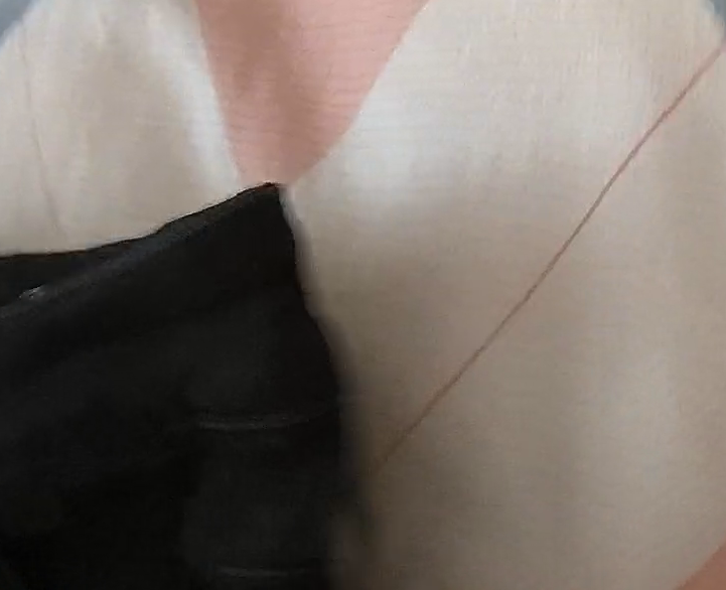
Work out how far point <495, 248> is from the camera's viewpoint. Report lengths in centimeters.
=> I'd estimate 15.0 cm.
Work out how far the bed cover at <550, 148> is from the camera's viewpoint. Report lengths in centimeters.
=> I'd estimate 14.8 cm.
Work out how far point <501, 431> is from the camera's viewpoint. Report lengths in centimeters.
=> I'd estimate 14.1 cm.
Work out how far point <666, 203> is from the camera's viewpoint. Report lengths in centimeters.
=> I'd estimate 13.6 cm.
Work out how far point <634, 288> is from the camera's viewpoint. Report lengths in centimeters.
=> I'd estimate 13.6 cm.
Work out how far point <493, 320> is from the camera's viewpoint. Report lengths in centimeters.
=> I'd estimate 14.7 cm.
